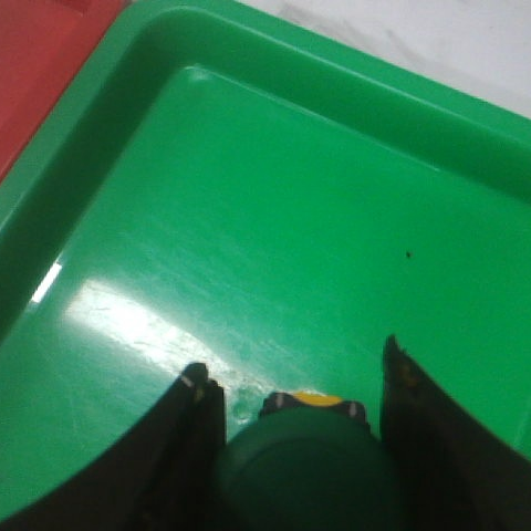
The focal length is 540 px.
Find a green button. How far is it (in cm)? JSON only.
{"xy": [304, 470], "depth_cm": 9.5}
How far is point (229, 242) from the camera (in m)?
0.25
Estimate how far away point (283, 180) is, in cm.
26.3
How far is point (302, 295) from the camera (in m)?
0.25
